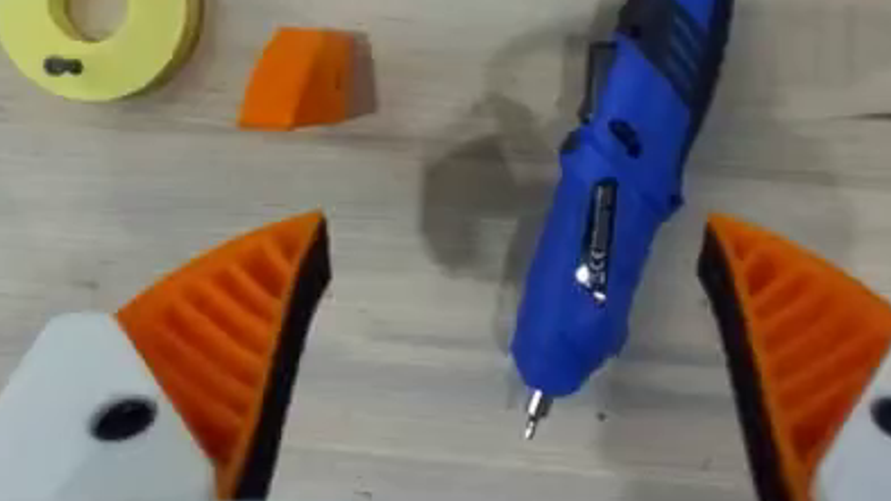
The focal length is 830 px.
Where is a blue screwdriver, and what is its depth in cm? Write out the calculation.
Pixel: (654, 66)
Edge pixels: (563, 168), (681, 202)
Apparent size = √((681 − 563)² + (202 − 168)²) = 123 px
True size ≈ 5.2 cm
Depth = focal length × true size / apparent size = 830 × 5.2 / 123 = 35.1 cm
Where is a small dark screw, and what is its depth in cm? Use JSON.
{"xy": [60, 66], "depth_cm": 36.0}
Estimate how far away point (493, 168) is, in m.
0.383
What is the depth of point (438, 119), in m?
0.381
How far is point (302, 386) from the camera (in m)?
0.400
